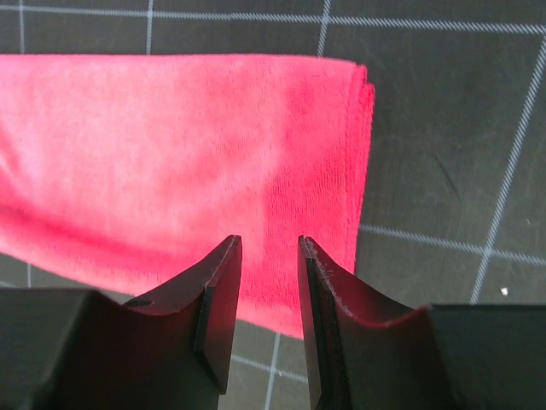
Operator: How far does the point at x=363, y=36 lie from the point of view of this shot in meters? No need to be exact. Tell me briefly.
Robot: It's about 0.17 metres away.
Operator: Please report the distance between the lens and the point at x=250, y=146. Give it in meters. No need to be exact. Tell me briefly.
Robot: The camera is 0.18 metres from the point at x=250, y=146.
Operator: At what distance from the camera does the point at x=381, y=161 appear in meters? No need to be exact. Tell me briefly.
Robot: Somewhere near 0.18 metres.
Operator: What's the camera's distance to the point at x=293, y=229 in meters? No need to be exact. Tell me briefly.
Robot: Roughly 0.18 metres from the viewpoint.
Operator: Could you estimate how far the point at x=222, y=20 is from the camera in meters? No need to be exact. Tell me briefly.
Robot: 0.19 metres or so.
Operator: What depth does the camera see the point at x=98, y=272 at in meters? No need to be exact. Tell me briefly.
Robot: The depth is 0.21 metres.
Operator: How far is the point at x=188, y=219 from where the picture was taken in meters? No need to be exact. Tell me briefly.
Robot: Roughly 0.20 metres.
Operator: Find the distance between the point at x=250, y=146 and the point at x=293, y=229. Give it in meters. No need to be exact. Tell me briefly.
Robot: Close to 0.05 metres.
